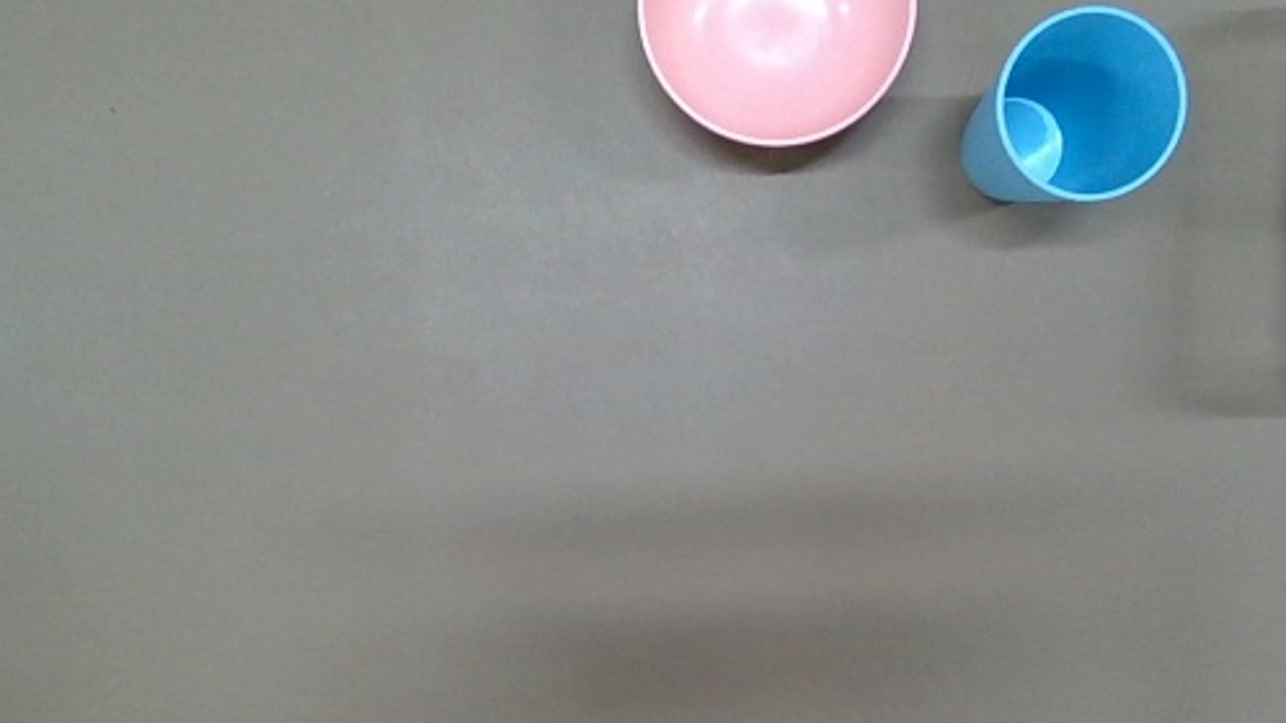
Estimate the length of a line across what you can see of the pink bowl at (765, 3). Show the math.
Physical size ≈ 13.6 cm
Opposite edges: (639, 3), (915, 3)
Size in pixels = 915 − 639 = 276 px
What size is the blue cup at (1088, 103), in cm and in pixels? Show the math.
Physical size ≈ 8.8 cm
Opposite edges: (982, 103), (1186, 103)
Size in pixels = 1186 − 982 = 204 px
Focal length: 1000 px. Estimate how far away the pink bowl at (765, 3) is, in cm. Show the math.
Distance = focal length × physical size / size in pixels = 1000 × 13.6 / 276 = 49.3 cm
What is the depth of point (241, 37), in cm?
54.2
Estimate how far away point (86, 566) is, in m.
0.572
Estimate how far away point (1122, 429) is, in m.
0.554
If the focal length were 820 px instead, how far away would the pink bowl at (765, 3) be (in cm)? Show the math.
Distance = focal length × physical size / size in pixels = 820 × 13.6 / 276 = 40.4 cm
